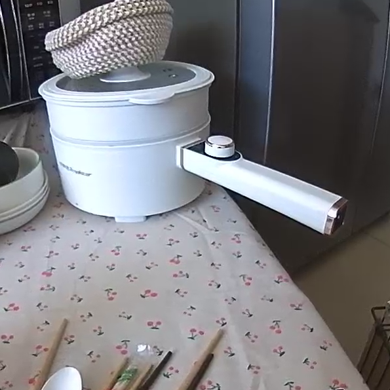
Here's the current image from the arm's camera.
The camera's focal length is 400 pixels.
In camera coordinates, the cherry-print tablecloth at (211,291) has a depth of 424 mm.
In camera coordinates, the point at (247,378) has a depth of 321 mm.
In camera coordinates, the point at (67,83) has a depth of 523 mm.
In camera coordinates, the point at (67,221) has a depth of 537 mm.
In camera coordinates, the point at (140,272) has a depth of 449 mm.
